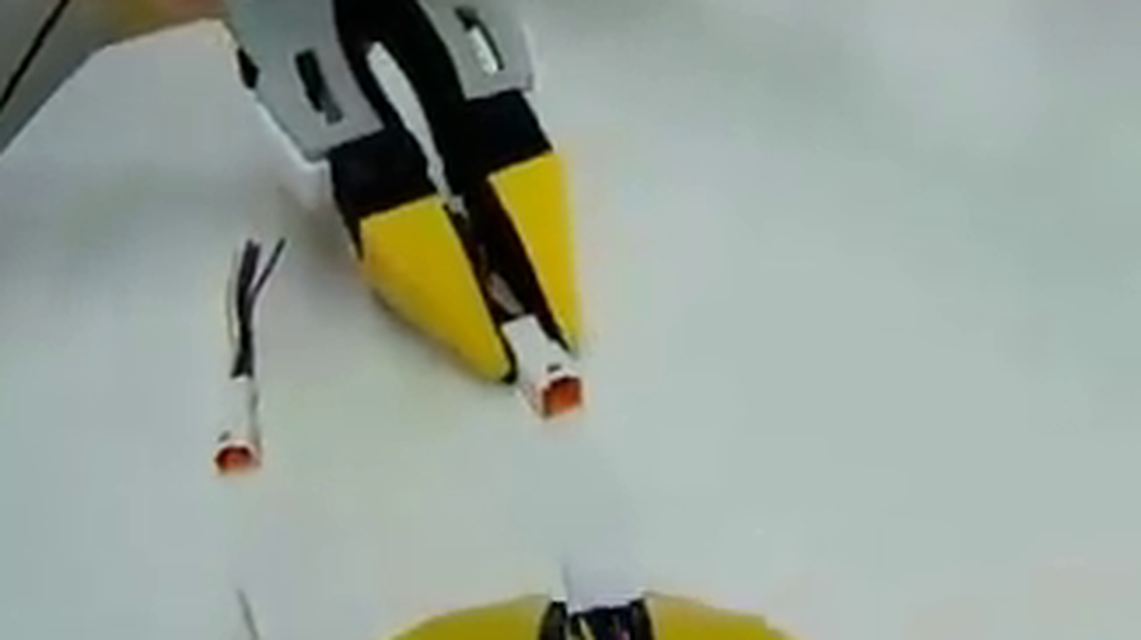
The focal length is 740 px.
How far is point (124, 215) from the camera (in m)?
0.27
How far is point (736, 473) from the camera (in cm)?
15.5
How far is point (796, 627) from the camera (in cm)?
12.4
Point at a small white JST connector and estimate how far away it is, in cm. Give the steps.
Pixel: (547, 379)
Opposite edges: (512, 319), (568, 412)
Span in pixels = √((568 - 512)² + (412 - 319)²) = 109 px
Physical span ≈ 2.7 cm
Depth = focal length × physical span / span in pixels = 740 × 2.7 / 109 = 18.3 cm
